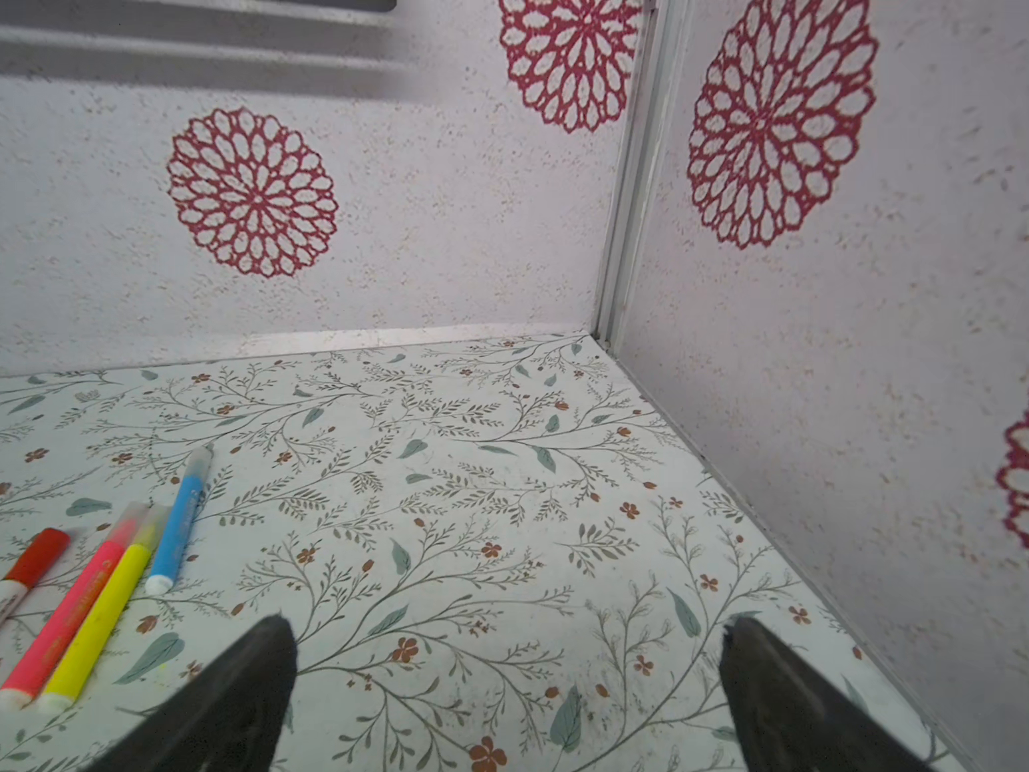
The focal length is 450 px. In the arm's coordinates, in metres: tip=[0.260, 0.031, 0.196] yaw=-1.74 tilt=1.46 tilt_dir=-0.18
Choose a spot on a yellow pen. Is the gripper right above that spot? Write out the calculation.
Yellow pen: at (83, 653)
Where the gripper would land: below the image
Error right in the image ~ -0.240 m
Error up in the image ~ 0.090 m
Image right, in the arm's axes = (cos(yaw), sin(yaw)) = (cos(-1.74), sin(-1.74)) = (-0.168, -0.986)
Image up, in the arm's axes = (-sin(yaw), cos(yaw)) = (0.986, -0.168)
Move = error right * image right + error up * image up = -0.240 * (-0.168, -0.986) + 0.090 * (0.986, -0.168) = (0.129, 0.222) m
Target = tip + move = (0.260, 0.031) + (0.129, 0.222) = (0.389, 0.253) m
Length of the move = sqrt(0.129**2 + 0.222**2) = 0.257 m
Lined up (within 0.02 m)? 0.257 >= 0.02, so no
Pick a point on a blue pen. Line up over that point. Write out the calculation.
Blue pen: at (163, 578)
Where the gripper would land: below the image
Error right in the image ~ -0.223 m
Error up in the image ~ 0.137 m
Image right, in the arm's axes = (cos(yaw), sin(yaw)) = (cos(-1.74), sin(-1.74)) = (-0.168, -0.986)
Image up, in the arm's axes = (-sin(yaw), cos(yaw)) = (0.986, -0.168)
Move = error right * image right + error up * image up = -0.223 * (-0.168, -0.986) + 0.137 * (0.986, -0.168) = (0.173, 0.197) m
Target = tip + move = (0.260, 0.031) + (0.173, 0.197) = (0.433, 0.228) m
Length of the move = sqrt(0.173**2 + 0.197**2) = 0.262 m
Lined up already (within 0.02 m)? 0.262 >= 0.02, so no
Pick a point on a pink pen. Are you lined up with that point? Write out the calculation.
Pink pen: at (30, 675)
Where the gripper would land: below the image
Error right in the image ~ -0.260 m
Error up in the image ~ 0.078 m
Image right, in the arm's axes = (cos(yaw), sin(yaw)) = (cos(-1.74), sin(-1.74)) = (-0.168, -0.986)
Image up, in the arm's axes = (-sin(yaw), cos(yaw)) = (0.986, -0.168)
Move = error right * image right + error up * image up = -0.260 * (-0.168, -0.986) + 0.078 * (0.986, -0.168) = (0.121, 0.243) m
Target = tip + move = (0.260, 0.031) + (0.121, 0.243) = (0.381, 0.274) m
Length of the move = sqrt(0.121**2 + 0.243**2) = 0.271 m
Lined up (within 0.02 m)? 0.271 >= 0.02, so no
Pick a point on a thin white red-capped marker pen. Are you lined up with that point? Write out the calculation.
Thin white red-capped marker pen: at (52, 539)
Where the gripper would land: below the image
Error right in the image ~ -0.319 m
Error up in the image ~ 0.165 m
Image right, in the arm's axes = (cos(yaw), sin(yaw)) = (cos(-1.74), sin(-1.74)) = (-0.168, -0.986)
Image up, in the arm's axes = (-sin(yaw), cos(yaw)) = (0.986, -0.168)
Move = error right * image right + error up * image up = -0.319 * (-0.168, -0.986) + 0.165 * (0.986, -0.168) = (0.216, 0.287) m
Target = tip + move = (0.260, 0.031) + (0.216, 0.287) = (0.476, 0.318) m
Length of the move = sqrt(0.216**2 + 0.287**2) = 0.359 m
Lined up (within 0.02 m)? 0.359 >= 0.02, so no
